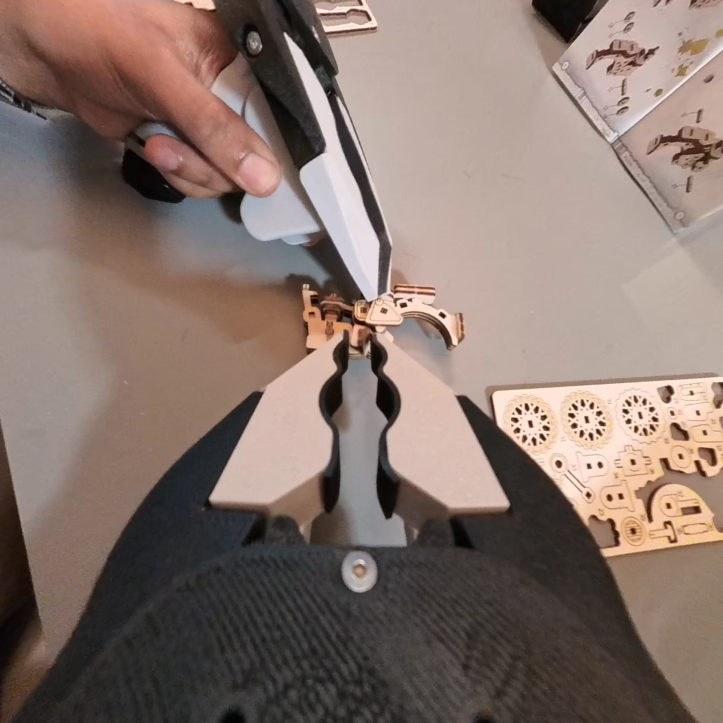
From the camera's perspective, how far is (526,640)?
4.3 centimetres

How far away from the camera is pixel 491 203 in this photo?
21.7cm

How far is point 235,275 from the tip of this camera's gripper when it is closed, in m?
0.09

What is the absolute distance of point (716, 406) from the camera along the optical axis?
7.62 inches

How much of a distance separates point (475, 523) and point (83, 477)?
0.576 feet

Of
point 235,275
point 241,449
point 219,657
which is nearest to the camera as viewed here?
point 219,657

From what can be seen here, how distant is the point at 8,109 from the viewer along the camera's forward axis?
0.19 m

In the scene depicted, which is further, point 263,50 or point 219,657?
point 263,50

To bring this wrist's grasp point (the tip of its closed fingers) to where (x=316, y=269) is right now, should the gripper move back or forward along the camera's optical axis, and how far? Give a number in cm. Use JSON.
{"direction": "forward", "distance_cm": 3.4}

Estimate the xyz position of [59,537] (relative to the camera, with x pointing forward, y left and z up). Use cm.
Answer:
(13.5, 13.5, -7.8)

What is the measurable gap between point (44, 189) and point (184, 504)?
228 millimetres

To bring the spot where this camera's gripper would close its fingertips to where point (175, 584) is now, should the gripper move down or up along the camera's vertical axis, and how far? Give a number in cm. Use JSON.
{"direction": "down", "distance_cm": 5.0}

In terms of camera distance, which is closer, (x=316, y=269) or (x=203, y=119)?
(x=203, y=119)

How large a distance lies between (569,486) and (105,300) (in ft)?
0.90

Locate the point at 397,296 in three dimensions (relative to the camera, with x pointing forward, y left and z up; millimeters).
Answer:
(167, -20, 36)

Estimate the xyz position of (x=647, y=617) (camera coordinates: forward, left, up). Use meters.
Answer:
(0.157, -0.147, -0.132)

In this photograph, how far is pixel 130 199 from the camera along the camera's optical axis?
18.3 centimetres

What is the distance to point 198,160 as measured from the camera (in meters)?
0.14

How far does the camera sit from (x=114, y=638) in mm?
45

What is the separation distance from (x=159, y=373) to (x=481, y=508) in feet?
0.54

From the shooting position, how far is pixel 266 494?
65 mm

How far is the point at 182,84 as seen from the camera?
12.0 cm

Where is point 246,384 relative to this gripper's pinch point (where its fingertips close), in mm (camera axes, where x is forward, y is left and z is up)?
(11, 62, -27)

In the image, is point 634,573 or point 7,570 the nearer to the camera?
point 7,570

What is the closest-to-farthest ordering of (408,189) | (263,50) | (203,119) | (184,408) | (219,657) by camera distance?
(219,657), (263,50), (203,119), (184,408), (408,189)

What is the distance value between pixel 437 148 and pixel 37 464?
304mm

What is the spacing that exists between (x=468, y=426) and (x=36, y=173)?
0.27 m
